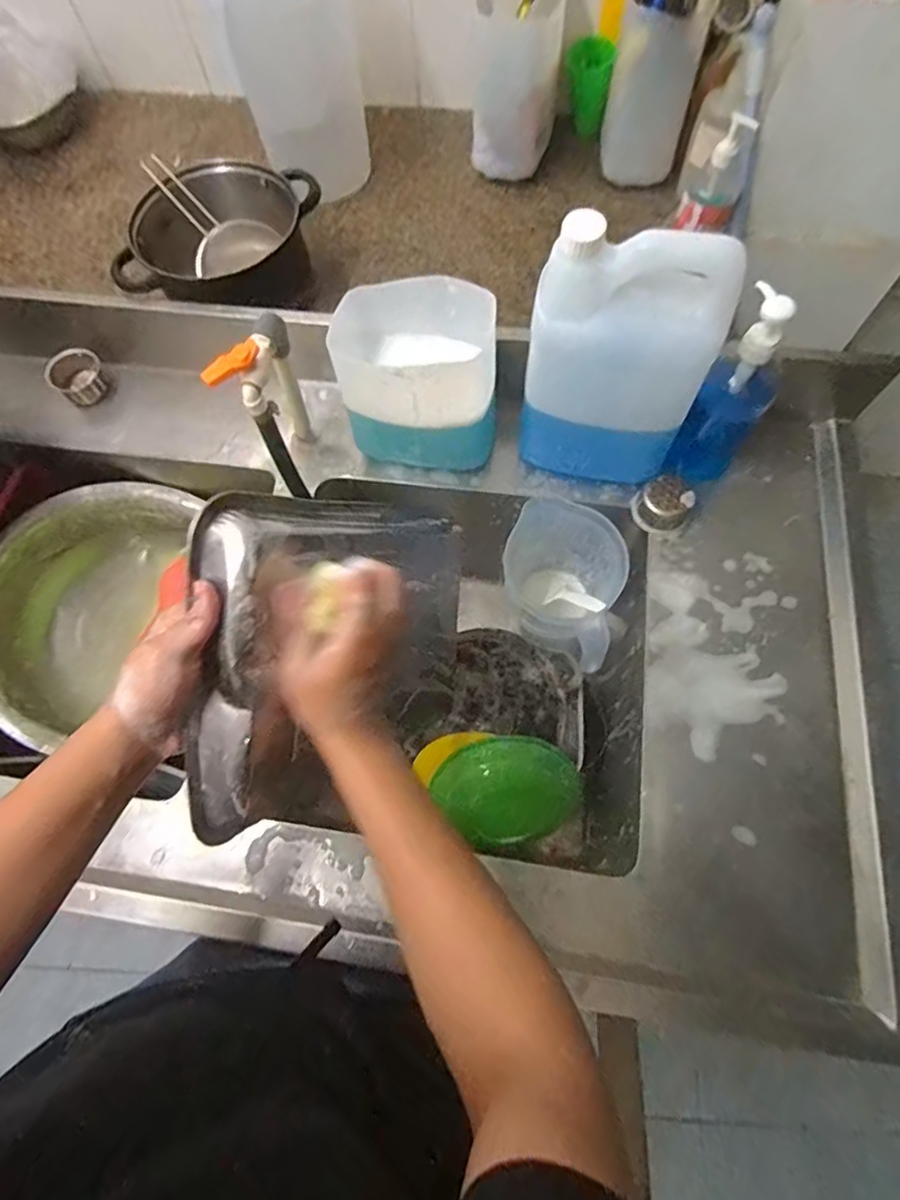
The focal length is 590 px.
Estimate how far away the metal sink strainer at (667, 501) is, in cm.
75.1
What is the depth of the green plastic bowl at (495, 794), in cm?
84.8
